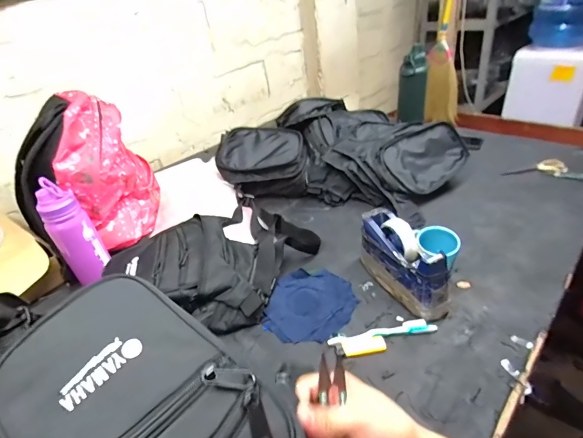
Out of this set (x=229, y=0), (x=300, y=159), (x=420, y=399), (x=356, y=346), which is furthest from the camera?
(x=229, y=0)

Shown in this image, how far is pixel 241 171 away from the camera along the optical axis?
3.127ft

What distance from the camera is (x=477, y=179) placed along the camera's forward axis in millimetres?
936

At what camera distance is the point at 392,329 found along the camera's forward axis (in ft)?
1.94

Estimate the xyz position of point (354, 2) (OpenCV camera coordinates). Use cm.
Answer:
(29.3, -100.2, 162.4)

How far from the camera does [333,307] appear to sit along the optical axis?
2.143ft

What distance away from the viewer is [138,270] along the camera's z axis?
66.0 cm

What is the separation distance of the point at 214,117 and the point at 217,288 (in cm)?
96.2

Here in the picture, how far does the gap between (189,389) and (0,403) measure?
0.441 ft

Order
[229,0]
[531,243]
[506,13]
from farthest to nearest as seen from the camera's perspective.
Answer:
[506,13] → [229,0] → [531,243]

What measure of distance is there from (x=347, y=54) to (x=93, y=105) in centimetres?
133.5

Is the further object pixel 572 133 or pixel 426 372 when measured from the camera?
pixel 572 133

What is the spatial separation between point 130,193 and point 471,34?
2.17 m

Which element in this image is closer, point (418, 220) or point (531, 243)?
point (531, 243)

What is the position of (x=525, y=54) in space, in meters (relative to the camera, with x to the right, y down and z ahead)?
(1.088, -0.762, 1.627)

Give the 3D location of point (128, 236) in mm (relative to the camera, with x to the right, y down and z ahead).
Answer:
(-409, 44, 876)

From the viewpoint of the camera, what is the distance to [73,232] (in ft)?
2.35

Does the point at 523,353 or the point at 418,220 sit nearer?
the point at 523,353

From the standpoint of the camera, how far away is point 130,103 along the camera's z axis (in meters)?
1.20

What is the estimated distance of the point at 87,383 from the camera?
0.844 feet

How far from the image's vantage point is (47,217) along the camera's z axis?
0.69 m

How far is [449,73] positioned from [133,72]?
1444 mm
